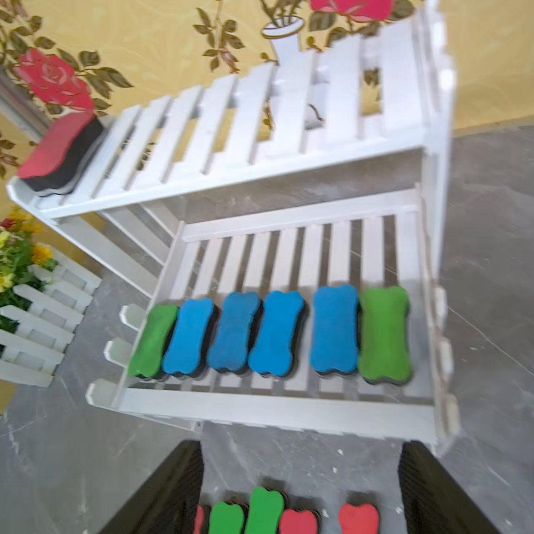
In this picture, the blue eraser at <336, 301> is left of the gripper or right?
Right.

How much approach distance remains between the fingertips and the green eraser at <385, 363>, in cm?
11.4 cm.

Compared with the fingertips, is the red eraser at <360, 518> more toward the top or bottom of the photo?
Bottom.

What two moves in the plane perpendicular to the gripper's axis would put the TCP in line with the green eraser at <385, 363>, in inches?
Right by 2.5 in, then down by 2.5 in.

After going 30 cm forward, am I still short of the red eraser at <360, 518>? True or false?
False.

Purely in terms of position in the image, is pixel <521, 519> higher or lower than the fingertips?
Lower.

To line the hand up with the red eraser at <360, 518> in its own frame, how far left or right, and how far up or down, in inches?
Right by 2.4 in, then down by 9.1 in.

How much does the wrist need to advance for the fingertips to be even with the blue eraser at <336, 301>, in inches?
6.5 in.

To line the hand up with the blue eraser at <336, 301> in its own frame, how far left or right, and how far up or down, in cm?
Right by 3.4 cm, then down by 4.5 cm.

